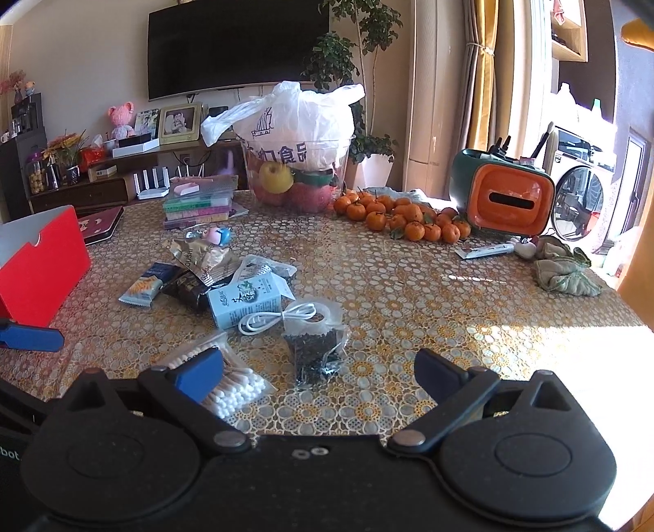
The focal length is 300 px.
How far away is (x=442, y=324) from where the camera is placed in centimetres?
30.2

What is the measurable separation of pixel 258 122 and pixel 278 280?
0.307m

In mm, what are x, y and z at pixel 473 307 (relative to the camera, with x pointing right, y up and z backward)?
(177, -26, -327)

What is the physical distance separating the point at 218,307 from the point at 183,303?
0.083 m

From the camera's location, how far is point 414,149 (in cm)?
145.0

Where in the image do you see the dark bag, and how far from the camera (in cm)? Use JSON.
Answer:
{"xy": [317, 354], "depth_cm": 24.0}

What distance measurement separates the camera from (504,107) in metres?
1.216

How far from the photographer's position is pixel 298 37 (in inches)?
53.27

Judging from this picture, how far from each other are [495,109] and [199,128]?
175.5cm

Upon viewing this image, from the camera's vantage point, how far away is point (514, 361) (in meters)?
0.254

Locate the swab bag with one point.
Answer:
[229,381]

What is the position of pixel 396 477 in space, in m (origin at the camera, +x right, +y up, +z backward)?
(0.014, -0.035, -0.047)

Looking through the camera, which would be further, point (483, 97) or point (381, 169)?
point (381, 169)

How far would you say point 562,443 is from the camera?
0.147ft

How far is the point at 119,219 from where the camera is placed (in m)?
0.557

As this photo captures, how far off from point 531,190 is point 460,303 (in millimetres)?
297

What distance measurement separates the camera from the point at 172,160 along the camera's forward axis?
1.681 m

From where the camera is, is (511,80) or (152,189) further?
(152,189)

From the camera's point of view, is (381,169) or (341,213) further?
(381,169)
